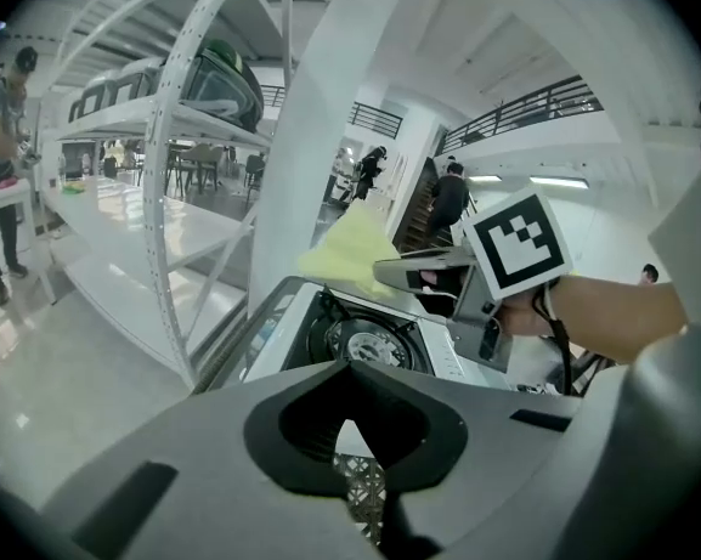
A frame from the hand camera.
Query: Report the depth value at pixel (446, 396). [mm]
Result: 65 mm
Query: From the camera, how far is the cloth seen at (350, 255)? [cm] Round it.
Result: 23 cm
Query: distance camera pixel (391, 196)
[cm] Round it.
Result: 294 cm
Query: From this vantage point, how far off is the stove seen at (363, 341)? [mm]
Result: 277 mm
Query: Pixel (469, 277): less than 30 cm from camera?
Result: Yes
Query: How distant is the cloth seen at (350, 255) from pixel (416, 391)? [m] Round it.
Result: 0.18 m
